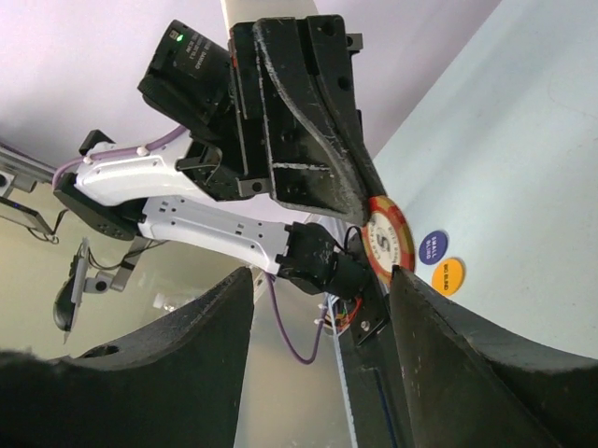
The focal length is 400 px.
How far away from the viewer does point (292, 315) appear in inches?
30.35

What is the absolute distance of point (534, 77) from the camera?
49.2 cm

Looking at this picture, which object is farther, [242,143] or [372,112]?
[372,112]

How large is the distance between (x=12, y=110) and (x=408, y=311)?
84.9cm

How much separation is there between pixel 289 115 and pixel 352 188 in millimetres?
71

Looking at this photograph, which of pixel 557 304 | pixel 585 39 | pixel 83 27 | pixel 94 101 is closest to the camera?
pixel 557 304

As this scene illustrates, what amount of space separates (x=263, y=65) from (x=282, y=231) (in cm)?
36.1

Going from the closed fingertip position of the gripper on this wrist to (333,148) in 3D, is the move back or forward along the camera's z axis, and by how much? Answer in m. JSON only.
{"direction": "forward", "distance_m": 0.034}

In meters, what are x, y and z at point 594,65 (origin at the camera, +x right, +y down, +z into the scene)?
(0.325, -0.174, 0.420)

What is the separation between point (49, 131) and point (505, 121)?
0.767 meters

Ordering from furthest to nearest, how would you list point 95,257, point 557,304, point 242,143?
point 95,257
point 557,304
point 242,143

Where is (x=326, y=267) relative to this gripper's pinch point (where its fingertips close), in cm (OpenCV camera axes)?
(3.1, 4.4, 41.7)

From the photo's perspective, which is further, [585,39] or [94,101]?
[94,101]

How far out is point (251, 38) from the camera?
21.5 centimetres

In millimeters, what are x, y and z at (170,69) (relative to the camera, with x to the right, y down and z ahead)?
(-87, -105, 277)

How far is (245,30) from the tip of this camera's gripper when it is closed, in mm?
141

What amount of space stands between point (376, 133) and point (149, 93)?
0.593 m

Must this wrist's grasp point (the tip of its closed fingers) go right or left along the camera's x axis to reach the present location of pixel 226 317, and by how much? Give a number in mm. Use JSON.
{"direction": "left", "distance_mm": 26}

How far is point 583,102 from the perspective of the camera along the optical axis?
0.413 m

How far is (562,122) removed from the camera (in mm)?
428

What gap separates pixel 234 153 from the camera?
338mm

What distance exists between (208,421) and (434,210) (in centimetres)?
51.9

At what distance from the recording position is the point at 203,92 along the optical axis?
11.40 inches

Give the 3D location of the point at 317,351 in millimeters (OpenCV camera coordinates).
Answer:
(31, 210, 660)

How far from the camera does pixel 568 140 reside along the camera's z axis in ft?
1.347

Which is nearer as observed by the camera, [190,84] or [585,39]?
[190,84]

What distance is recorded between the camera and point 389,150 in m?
0.736
